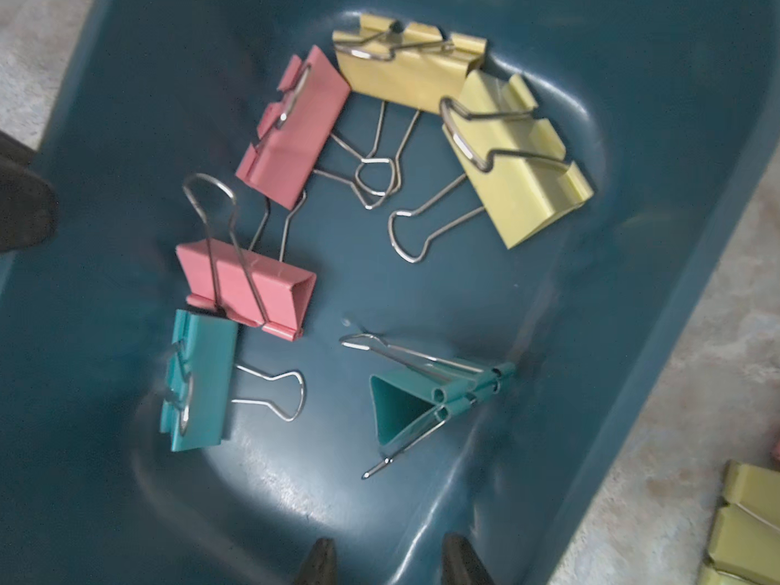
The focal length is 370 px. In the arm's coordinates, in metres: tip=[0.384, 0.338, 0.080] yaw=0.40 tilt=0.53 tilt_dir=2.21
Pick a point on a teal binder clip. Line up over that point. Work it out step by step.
Teal binder clip: pixel (421, 395)
Going straight down, the gripper lands at: (410, 482)
Gap right in the image ≈ 0.007 m
Gap up in the image ≈ 0.036 m
Image right, in the arm's axes = (cos(yaw), sin(yaw)) = (cos(0.40), sin(0.40)) = (0.921, 0.389)
Image up, in the arm's axes = (-sin(yaw), cos(yaw)) = (-0.389, 0.921)
Move = gap right × image right + gap up × image up = 0.007 × (0.921, 0.389) + 0.036 × (-0.389, 0.921) = (-0.008, 0.036) m
Goal = tip + move = (0.384, 0.338) + (-0.008, 0.036) = (0.376, 0.374) m
Length of the move = √((-0.008)² + 0.036²) = 0.037 m
Lined up before moving (within 0.02 m)? 0.037 ≥ 0.02, so no
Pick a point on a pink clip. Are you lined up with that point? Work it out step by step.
Pink clip: pixel (299, 118)
Going straight down, the gripper lands at: (410, 482)
Gap right in the image ≈ -0.040 m
Gap up in the image ≈ 0.131 m
Image right, in the arm's axes = (cos(yaw), sin(yaw)) = (cos(0.40), sin(0.40)) = (0.921, 0.389)
Image up, in the arm's axes = (-sin(yaw), cos(yaw)) = (-0.389, 0.921)
Move = gap right × image right + gap up × image up = -0.040 × (0.921, 0.389) + 0.131 × (-0.389, 0.921) = (-0.088, 0.105) m
Goal = tip + move = (0.384, 0.338) + (-0.088, 0.105) = (0.296, 0.443) m
Length of the move = √((-0.088)² + 0.105²) = 0.137 m
Lined up (within 0.02 m)? 0.137 ≥ 0.02, so no
